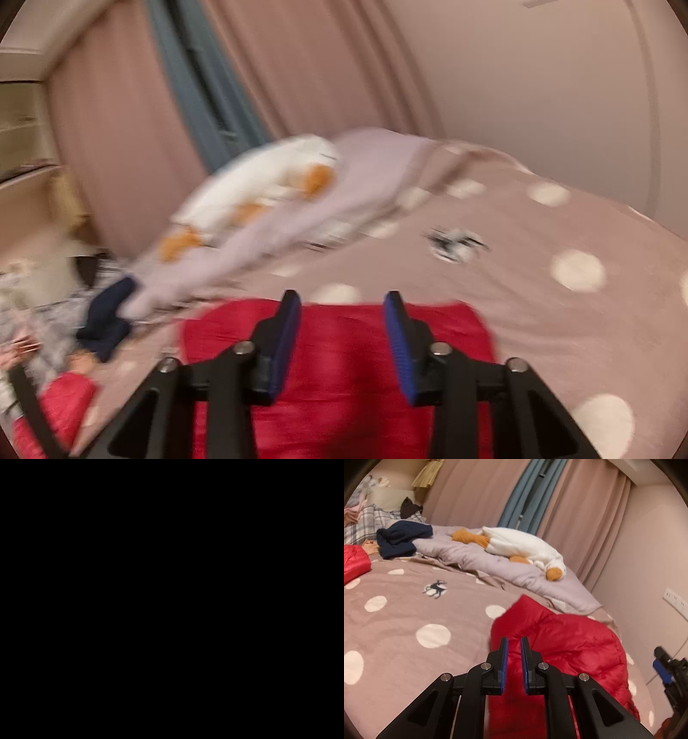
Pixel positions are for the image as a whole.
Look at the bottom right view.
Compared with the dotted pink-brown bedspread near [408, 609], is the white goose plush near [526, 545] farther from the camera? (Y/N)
Y

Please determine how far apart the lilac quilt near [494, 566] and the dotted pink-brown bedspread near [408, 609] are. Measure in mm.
348 mm

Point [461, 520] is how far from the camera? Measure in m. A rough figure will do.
1.11 m

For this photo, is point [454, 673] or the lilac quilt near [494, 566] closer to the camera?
Point [454, 673]

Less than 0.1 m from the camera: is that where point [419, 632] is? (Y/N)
N

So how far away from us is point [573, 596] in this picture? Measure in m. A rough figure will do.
0.62 m

